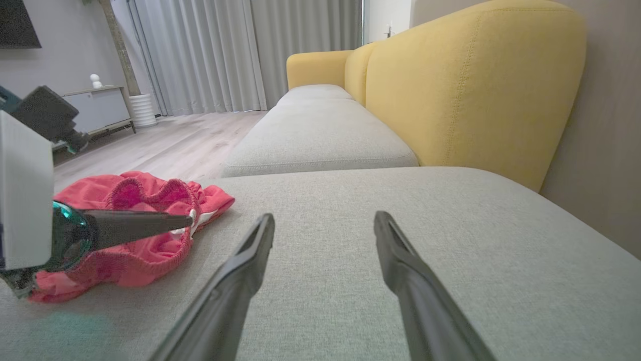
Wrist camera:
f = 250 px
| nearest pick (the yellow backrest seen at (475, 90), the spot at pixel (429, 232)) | The spot at pixel (429, 232) |
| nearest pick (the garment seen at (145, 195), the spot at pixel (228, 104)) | The garment seen at (145, 195) |
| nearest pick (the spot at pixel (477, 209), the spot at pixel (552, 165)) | The spot at pixel (477, 209) |
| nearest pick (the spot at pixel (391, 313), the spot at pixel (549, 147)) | The spot at pixel (391, 313) |
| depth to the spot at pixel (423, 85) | 66.9 cm |
